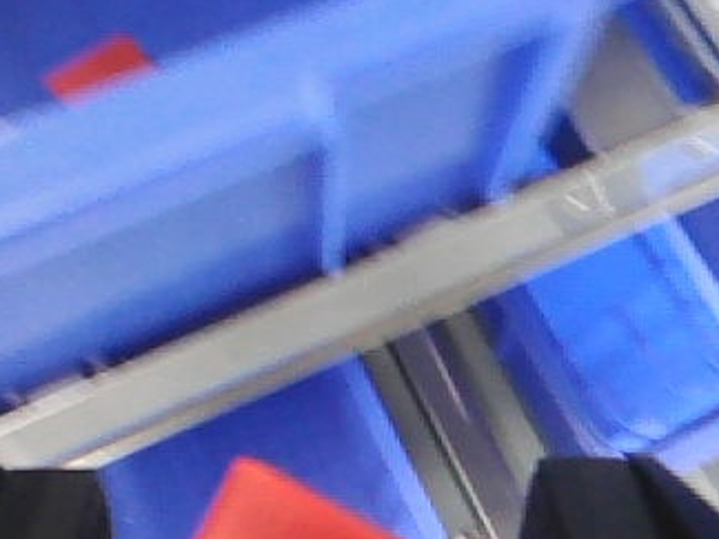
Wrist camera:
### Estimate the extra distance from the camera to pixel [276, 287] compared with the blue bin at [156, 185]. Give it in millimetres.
153

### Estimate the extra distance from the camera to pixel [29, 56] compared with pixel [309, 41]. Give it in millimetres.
221

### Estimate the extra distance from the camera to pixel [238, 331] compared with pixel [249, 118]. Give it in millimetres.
166

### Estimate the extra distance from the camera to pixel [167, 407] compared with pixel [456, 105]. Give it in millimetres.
109

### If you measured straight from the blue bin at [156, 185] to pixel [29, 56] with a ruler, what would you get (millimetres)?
249

